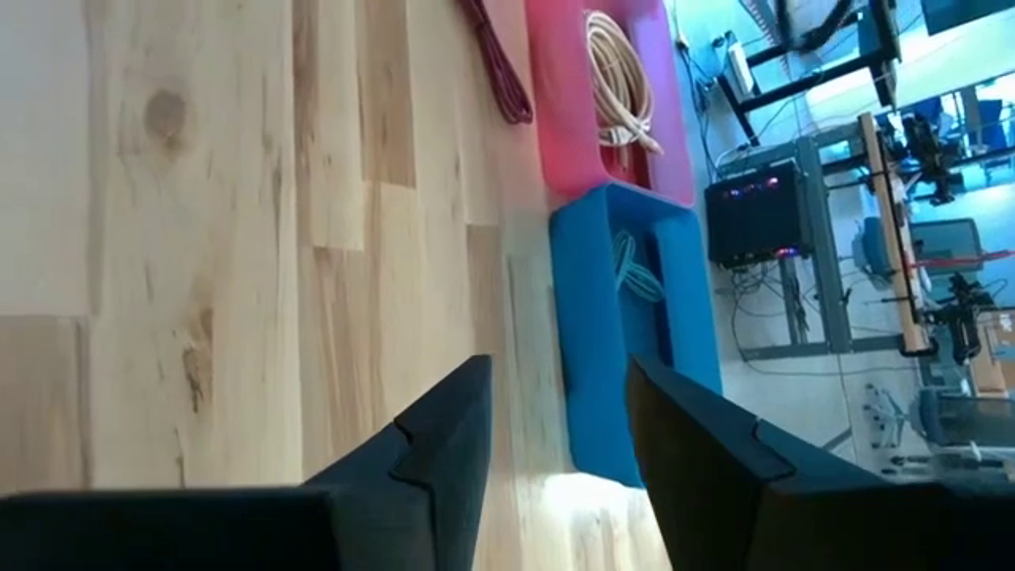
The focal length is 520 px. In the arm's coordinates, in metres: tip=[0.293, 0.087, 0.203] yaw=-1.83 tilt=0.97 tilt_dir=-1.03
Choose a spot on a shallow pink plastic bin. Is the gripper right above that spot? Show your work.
Shallow pink plastic bin: at (582, 165)
Spot straight below the gripper: (232, 403)
Offset right in the picture: about 0.240 m
Offset up in the picture: about 0.208 m
Picture right, in the arm's axes = (cos(yaw), sin(yaw)) = (cos(-1.83), sin(-1.83)) = (-0.256, -0.967)
Picture up, in the arm's axes = (-sin(yaw), cos(yaw)) = (0.967, -0.256)
Move = offset right * picture right + offset up * picture up = 0.240 * (-0.256, -0.967) + 0.208 * (0.967, -0.256) = (0.140, -0.285) m
New position = tip + move = (0.293, 0.087) + (0.140, -0.285) = (0.433, -0.198) m
Distance to move = sqrt(0.140^2 + (-0.285)^2) = 0.318 m
Lined up (within 0.02 m)? 0.318 >= 0.02, so no
